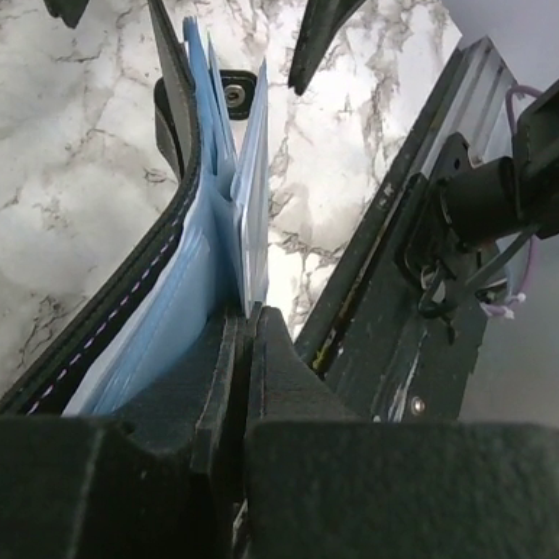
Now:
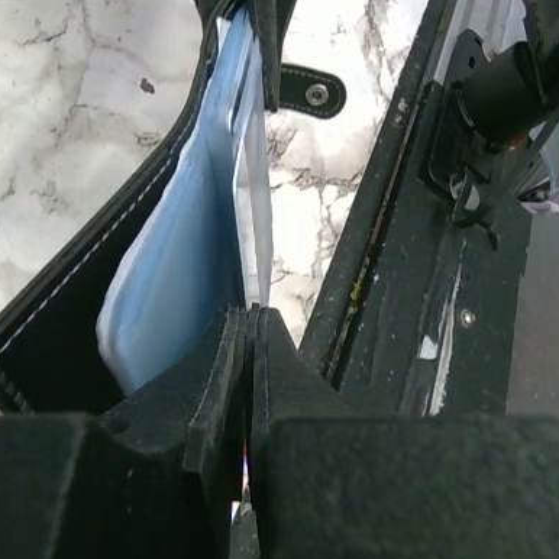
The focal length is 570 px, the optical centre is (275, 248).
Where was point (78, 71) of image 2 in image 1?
[103, 97]
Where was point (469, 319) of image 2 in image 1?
[419, 407]
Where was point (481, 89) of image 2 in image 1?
[463, 191]
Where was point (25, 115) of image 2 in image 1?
[44, 128]
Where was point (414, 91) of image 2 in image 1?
[401, 179]
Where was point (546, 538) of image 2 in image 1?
on the gripper
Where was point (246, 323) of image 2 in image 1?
on the gripper
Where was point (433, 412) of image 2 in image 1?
hidden
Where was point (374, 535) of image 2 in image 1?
on the gripper
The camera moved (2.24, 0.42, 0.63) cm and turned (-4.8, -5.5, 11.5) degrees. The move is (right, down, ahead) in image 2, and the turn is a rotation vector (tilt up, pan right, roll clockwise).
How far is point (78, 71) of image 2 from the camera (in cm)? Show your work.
Match in image 1: (103, 97)
Lens distortion: small
With the camera's turn undone = (103, 97) rotated by (4.8, 5.5, -11.5) degrees = (127, 82)
Shift in x = 127 − 78 = 49 px
Pixels from centre = 127 − 275 = -148 px
Depth = (focal length × move right − pixels from centre × move ahead) / shift = (570 × 2.24 − (-148) × 0.63) / 49 = (1276.8 − (-93.24)) / 49 = 1370.04 / 49 = 28.0 cm
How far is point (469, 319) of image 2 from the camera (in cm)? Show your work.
Match in image 1: (419, 407)
Lens distortion: small
With the camera's turn undone = (419, 407) rotated by (4.8, 5.5, -11.5) degrees = (500, 323)
Shift in x = 500 − 469 = 31 px
Pixels from centre = 500 − 275 = 225 px
Depth = (focal length × move right − pixels from centre × move ahead) / shift = (570 × 2.24 − 225 × 0.63) / 31 = (1276.8 − 141.75) / 31 = 1135.05 / 31 = 36.6 cm
